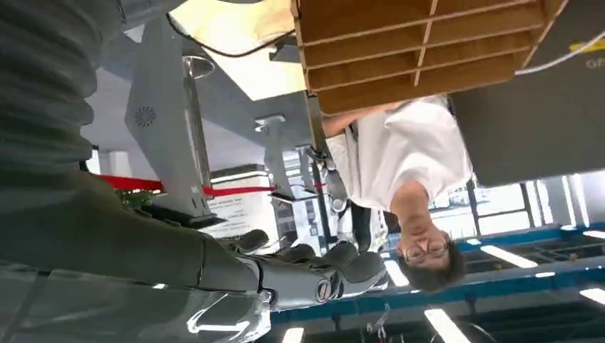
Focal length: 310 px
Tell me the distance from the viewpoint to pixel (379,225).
about 211.7 centimeters

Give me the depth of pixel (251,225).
about 750.3 centimeters

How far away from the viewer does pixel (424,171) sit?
about 102.1 centimeters

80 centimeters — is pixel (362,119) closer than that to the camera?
no

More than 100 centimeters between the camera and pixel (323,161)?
yes

